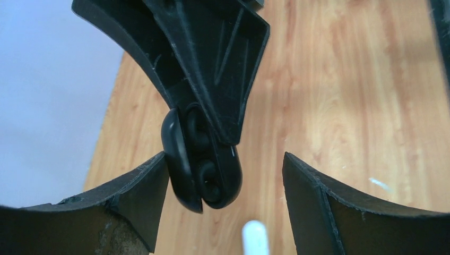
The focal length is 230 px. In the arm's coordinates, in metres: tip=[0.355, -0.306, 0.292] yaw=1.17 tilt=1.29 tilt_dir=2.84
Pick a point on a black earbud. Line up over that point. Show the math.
Black earbud: at (204, 164)
Spot straight below the gripper: (227, 156)
Offset right in the picture ~ -0.009 m
Offset up in the picture ~ -0.008 m
Picture right, in the arm's axes = (cos(yaw), sin(yaw)) = (cos(1.17), sin(1.17)) = (0.390, 0.921)
Picture up, in the arm's axes = (-sin(yaw), cos(yaw)) = (-0.921, 0.390)
Move = offset right * picture right + offset up * picture up = -0.009 * (0.390, 0.921) + (-0.008) * (-0.921, 0.390) = (0.004, -0.011) m
New position = tip + move = (0.355, -0.306) + (0.004, -0.011) = (0.359, -0.317) m
Length of the move = sqrt(0.004**2 + (-0.011)**2) = 0.012 m
Already lined up (within 0.02 m)? 0.012 < 0.02, so yes
